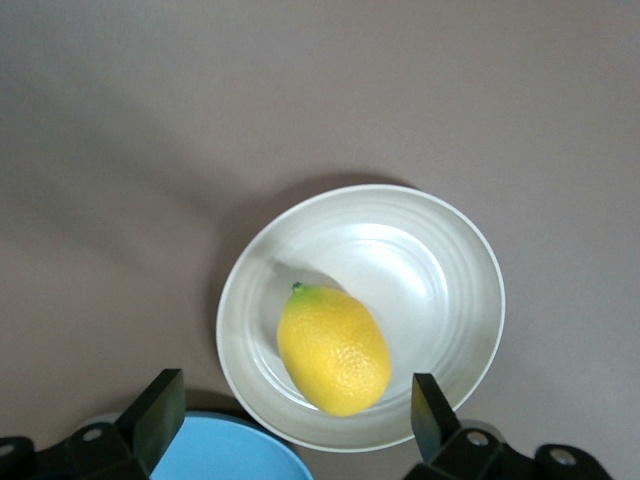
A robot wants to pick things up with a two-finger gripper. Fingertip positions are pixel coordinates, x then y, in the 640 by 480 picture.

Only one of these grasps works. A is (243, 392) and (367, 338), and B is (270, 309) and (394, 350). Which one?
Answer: B

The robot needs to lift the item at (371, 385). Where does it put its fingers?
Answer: [[266, 367], [391, 317]]

